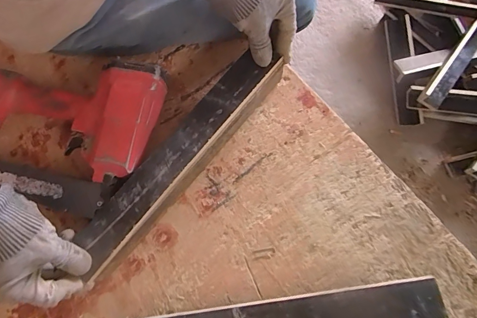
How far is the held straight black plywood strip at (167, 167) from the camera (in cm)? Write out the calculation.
Edges: (280, 60), (84, 279)
Physical size ≈ 38.0 cm
Size in the image = √((280 - 84)² + (279 - 60)²) = 294 px
Focal length ≈ 330 px
Depth = focal length × physical size / size in the image = 330 × 38.0 / 294 = 42.7 cm
